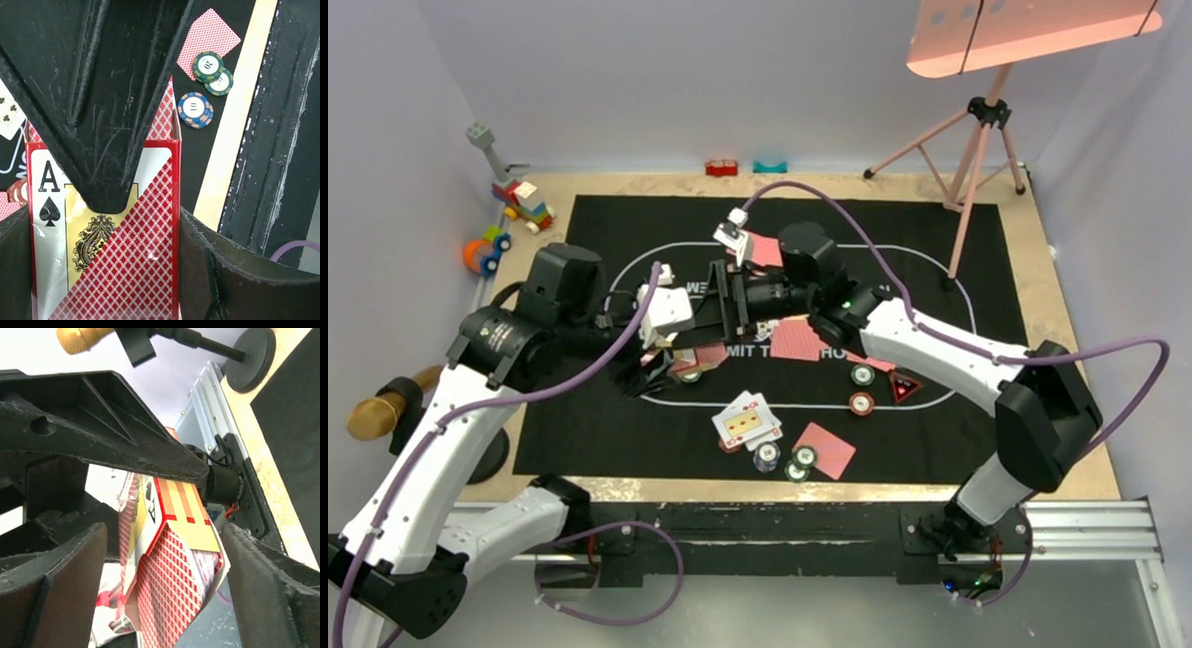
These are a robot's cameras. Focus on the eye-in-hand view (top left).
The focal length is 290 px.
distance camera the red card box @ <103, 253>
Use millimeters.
116 millimeters
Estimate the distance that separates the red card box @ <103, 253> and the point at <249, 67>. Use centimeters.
36.6 centimeters
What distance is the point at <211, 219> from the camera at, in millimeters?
391 millimeters
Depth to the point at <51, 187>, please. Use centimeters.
11.3 centimeters
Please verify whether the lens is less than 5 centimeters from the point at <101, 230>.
No
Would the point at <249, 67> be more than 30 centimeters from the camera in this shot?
Yes
